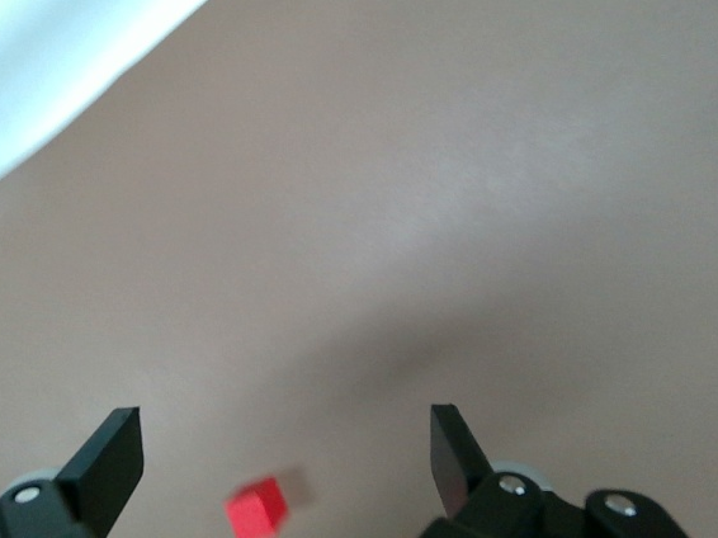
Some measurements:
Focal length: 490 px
<question>How far am I from the red cube at <258, 506>, measured at the fingertips? [cm]</question>
<answer>approximately 29.4 cm</answer>
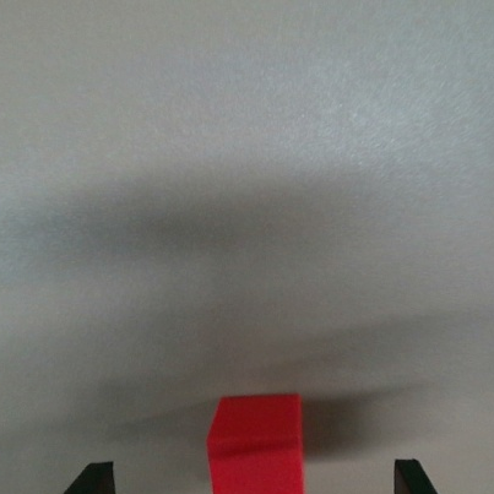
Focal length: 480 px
<question>How far am I from the red cube at <254, 440>, measured at the fingertips? [cm]</question>
<answer>approximately 1.1 cm</answer>
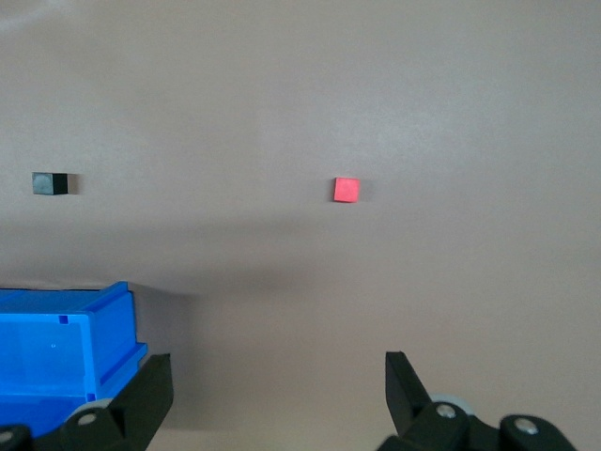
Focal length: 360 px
<question>How far am I from the red cube at <347, 188>, measured at the fingertips? [cm]</question>
<answer>approximately 42.3 cm</answer>
